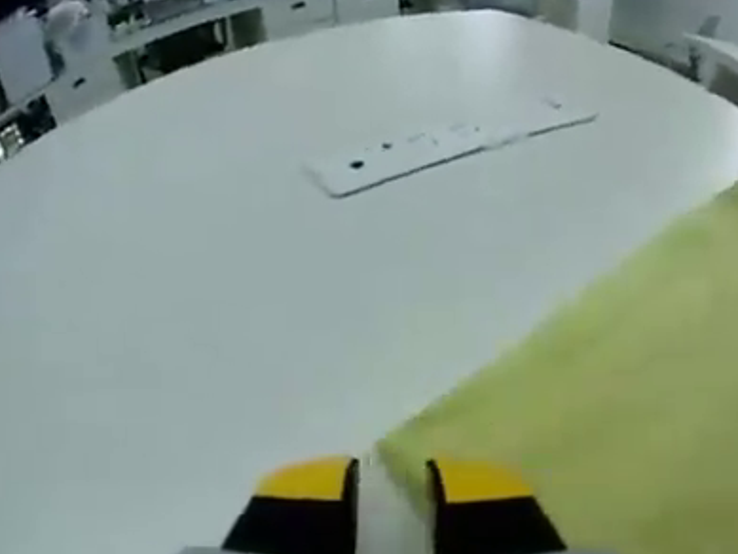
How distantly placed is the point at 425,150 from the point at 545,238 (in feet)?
0.416

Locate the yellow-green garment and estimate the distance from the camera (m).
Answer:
(674, 397), 0.137 m

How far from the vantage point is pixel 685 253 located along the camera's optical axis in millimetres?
200

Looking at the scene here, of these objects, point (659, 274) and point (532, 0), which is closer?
point (659, 274)

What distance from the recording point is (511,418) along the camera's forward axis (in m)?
0.146

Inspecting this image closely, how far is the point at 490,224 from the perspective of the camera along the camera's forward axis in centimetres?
23.4

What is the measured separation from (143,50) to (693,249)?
3272 millimetres

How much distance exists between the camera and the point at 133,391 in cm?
17.0

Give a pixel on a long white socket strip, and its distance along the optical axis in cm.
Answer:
[456, 147], 30.5 cm

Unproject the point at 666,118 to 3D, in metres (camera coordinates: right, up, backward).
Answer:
(0.365, 0.202, -0.365)

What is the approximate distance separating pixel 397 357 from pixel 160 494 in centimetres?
12.3

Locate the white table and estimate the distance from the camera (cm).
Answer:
(105, 321), 20.5 cm

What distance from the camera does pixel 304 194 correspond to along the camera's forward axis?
0.896ft

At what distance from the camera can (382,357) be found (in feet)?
0.578

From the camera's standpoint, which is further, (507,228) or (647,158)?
(647,158)

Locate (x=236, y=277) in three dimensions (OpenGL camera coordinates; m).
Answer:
(-0.076, 0.000, -0.220)

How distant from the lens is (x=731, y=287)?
17.5 centimetres

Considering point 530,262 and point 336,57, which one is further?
point 336,57

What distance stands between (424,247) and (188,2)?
3933 mm

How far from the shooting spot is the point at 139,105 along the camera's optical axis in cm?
52.4
